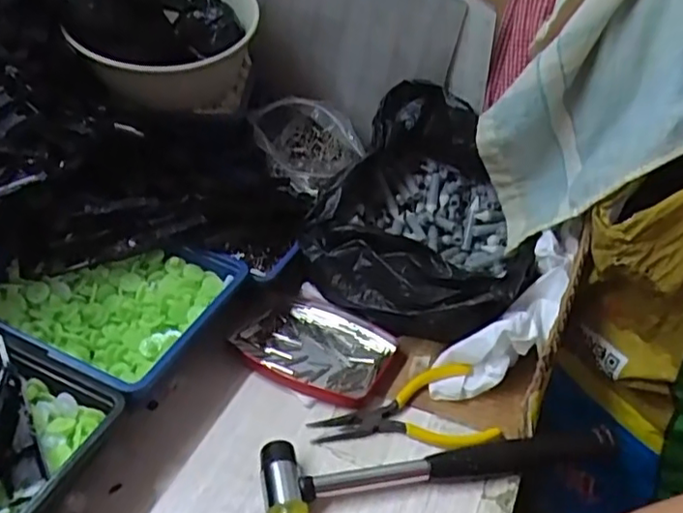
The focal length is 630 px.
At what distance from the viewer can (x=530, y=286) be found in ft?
1.574

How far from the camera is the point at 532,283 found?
1.567 feet

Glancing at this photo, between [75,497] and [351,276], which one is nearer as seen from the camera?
[75,497]

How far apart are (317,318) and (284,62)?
12.02 inches

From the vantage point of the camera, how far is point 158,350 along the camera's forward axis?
1.443ft

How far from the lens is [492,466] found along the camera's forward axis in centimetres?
40.6

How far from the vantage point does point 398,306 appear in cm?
47.2

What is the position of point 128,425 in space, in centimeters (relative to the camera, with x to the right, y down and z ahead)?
(-14.5, 11.5, 42.7)

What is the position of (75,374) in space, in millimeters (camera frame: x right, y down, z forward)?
(-163, 72, 385)

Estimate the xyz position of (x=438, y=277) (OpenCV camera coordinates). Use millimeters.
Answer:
(75, 16, 480)

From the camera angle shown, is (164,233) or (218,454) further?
(164,233)

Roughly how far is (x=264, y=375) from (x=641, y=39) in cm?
34.5

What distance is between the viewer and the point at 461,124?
1.815 feet

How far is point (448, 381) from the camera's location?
1.518 ft

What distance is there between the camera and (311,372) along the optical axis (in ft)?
1.550

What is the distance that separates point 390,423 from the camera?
1.412 ft

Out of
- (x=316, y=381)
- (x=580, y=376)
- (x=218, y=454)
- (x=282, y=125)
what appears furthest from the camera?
(x=282, y=125)

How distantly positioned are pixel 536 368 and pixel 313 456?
0.556 ft

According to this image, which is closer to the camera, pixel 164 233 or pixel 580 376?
pixel 164 233

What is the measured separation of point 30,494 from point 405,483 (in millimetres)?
216

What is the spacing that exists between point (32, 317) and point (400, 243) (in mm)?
269

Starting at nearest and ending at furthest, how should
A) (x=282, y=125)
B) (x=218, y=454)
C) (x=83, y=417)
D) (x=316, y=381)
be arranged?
(x=83, y=417), (x=218, y=454), (x=316, y=381), (x=282, y=125)

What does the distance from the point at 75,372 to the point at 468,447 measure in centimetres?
25.5
